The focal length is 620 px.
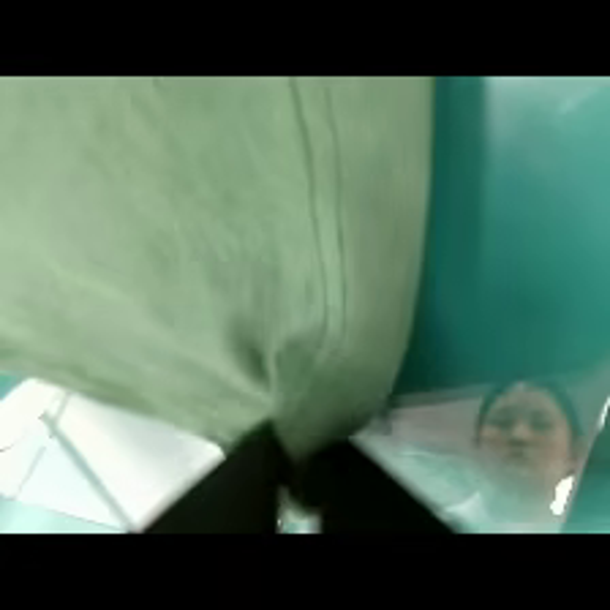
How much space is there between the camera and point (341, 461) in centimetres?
13.7
